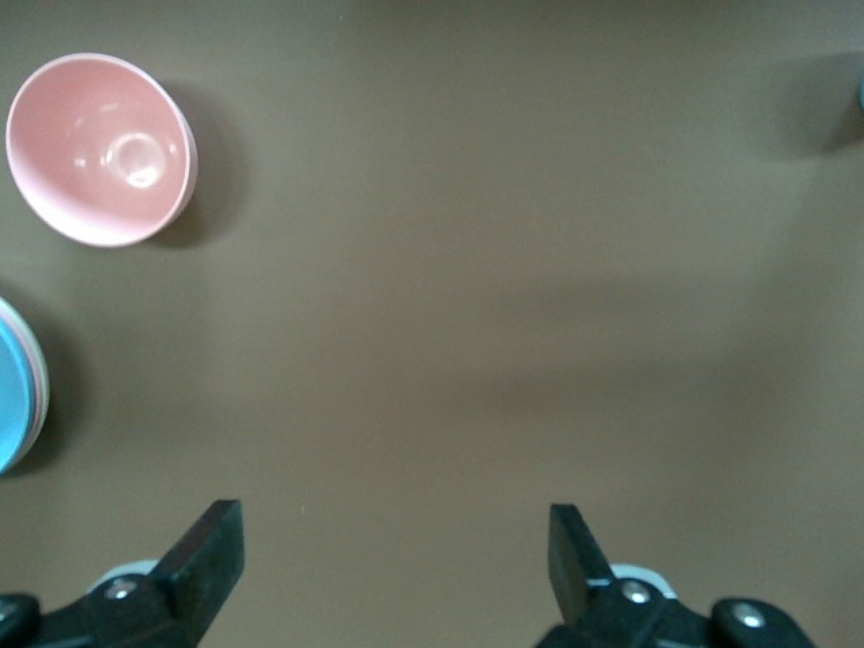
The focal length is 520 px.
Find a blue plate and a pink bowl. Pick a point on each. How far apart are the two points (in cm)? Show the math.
Blue plate: at (16, 374), depth ≈ 44.1 cm
Pink bowl: at (100, 145), depth ≈ 42.3 cm
Offset in the image plane ≈ 20.7 cm
Depth offset = 44.1 − 42.3 = 1.8 cm
Total distance = √(offset in the image plane² + depth offset²) = √(20.7² + 1.8²) = 20.8 cm
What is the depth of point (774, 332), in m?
0.466
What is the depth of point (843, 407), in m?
0.480
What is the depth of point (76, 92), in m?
0.398
